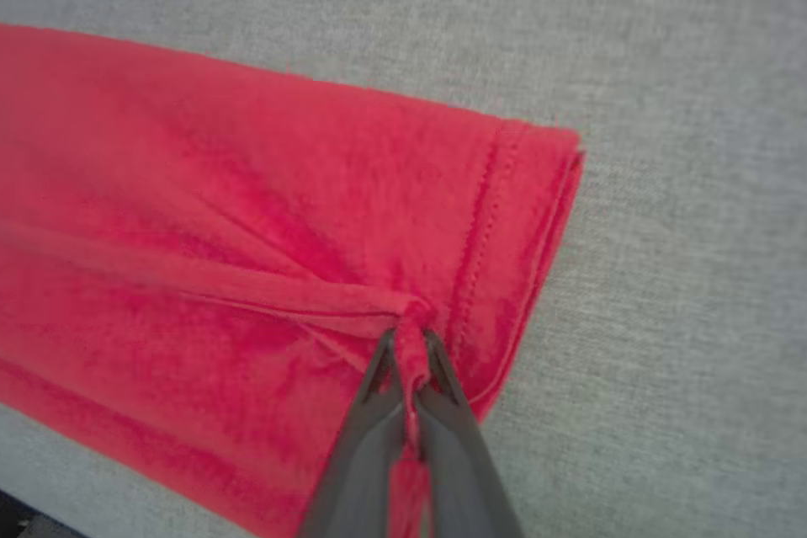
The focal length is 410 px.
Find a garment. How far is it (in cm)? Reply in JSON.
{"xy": [160, 221], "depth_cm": 13.5}
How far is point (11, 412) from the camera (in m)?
0.163
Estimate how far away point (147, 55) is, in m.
0.140
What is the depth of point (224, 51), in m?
0.141
